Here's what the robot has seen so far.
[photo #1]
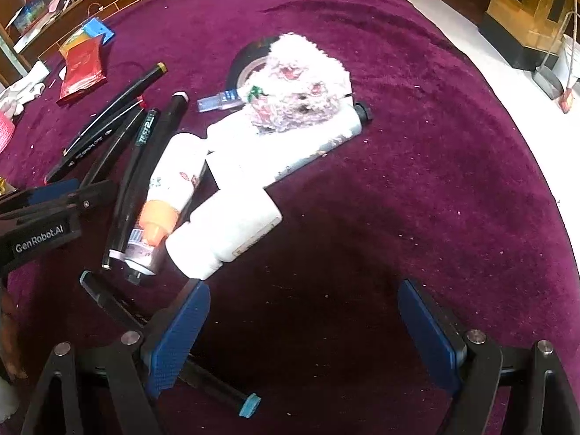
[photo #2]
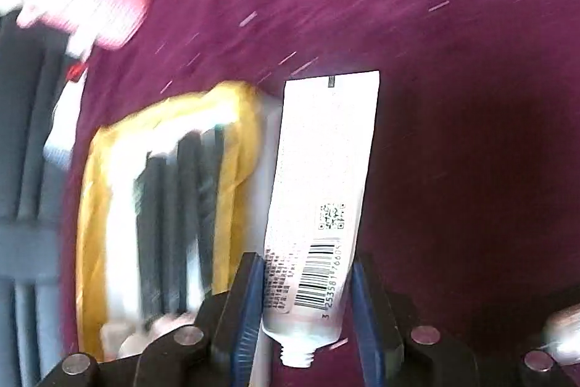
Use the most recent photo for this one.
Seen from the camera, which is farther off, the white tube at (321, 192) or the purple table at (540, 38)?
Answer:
purple table
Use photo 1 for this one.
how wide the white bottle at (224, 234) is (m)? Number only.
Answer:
0.033
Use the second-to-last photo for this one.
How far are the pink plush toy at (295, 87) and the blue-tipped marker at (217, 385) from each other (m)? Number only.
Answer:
0.154
